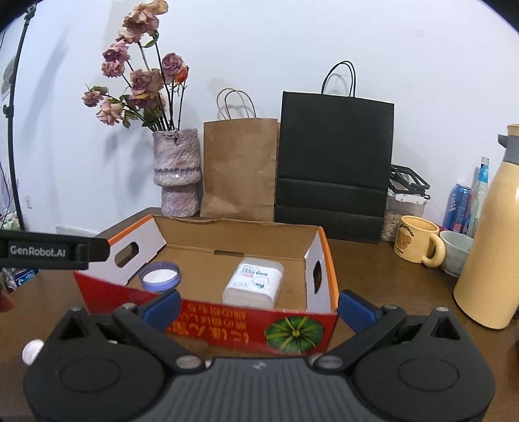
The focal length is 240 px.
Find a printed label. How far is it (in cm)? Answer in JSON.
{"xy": [254, 281], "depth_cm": 31.0}
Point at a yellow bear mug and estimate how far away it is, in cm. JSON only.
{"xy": [417, 240], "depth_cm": 43.4}
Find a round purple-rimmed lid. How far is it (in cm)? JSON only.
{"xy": [160, 276], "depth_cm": 37.4}
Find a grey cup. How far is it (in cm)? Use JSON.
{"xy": [456, 248], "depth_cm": 36.6}
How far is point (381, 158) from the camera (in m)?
0.470
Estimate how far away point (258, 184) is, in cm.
60.1
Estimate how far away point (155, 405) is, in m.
0.038
